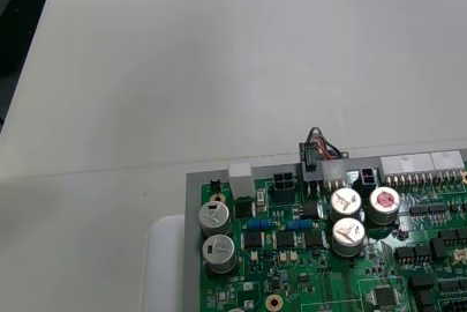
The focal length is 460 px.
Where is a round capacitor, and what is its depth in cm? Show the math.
Location: (346, 238)
Endpoints: (346, 257), (349, 219)
Size in pixels = √((349 - 346)² + (257 - 219)²) = 38 px
Actual size ≈ 2.1 cm
Depth = focal length × actual size / size in pixels = 460 × 2.1 / 38 = 25.4 cm
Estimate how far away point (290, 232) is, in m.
0.264
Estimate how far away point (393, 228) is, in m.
0.263
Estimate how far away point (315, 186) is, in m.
0.274
